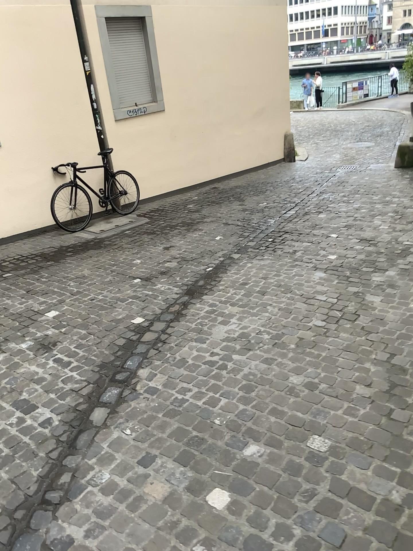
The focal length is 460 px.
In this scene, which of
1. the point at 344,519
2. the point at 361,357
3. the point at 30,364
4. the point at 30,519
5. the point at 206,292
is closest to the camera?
the point at 344,519

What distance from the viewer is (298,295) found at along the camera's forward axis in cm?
382

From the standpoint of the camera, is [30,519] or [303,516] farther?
[30,519]

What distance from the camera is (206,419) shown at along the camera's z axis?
2428mm

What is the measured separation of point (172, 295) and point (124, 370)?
1223 mm

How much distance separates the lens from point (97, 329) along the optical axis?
3555mm

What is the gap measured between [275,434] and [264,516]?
48cm

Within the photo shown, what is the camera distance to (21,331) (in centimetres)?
357

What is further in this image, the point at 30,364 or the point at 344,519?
the point at 30,364

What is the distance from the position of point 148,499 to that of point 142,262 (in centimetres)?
321

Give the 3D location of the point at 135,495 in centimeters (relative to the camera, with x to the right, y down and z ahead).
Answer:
(-31, 99, 200)

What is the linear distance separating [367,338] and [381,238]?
6.85ft

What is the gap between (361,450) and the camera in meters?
2.10

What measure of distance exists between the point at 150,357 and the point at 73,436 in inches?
31.9

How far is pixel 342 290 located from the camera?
12.5ft

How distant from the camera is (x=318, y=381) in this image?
2645 millimetres

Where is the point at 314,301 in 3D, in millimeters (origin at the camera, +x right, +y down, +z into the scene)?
(871, 256, 3676)

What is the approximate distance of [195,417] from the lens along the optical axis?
245 cm

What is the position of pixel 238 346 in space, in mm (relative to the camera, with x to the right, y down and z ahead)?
(226, 525, 3121)

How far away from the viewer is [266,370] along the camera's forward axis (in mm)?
2807

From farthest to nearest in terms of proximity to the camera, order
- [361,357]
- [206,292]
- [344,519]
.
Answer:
[206,292]
[361,357]
[344,519]

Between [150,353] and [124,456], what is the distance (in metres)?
0.98
